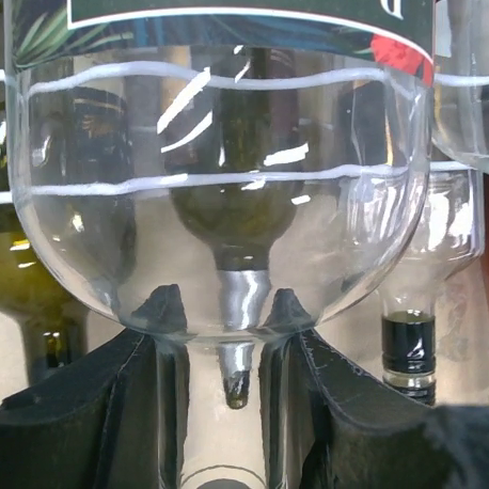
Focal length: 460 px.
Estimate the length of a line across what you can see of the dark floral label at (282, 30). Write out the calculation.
Physical size ≈ 7.6 cm
Endpoints: (13, 30), (432, 30)
Size in pixels = 432 − 13 = 419 px
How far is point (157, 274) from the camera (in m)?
0.08
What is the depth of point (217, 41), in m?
0.07
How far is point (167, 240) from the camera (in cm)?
7.6
